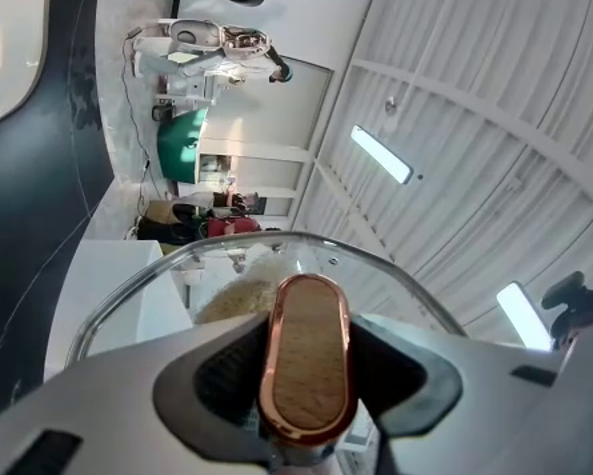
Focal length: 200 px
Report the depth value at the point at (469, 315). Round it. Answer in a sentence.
Along the camera's viewing axis, the point at (469, 315) is 1.5 m out.
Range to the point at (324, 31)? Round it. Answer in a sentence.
Relative to the camera, the point at (324, 31) sits at a depth of 2.1 m.
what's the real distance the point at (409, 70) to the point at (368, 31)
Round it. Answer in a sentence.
The point at (409, 70) and the point at (368, 31) sit about 1.2 m from each other.
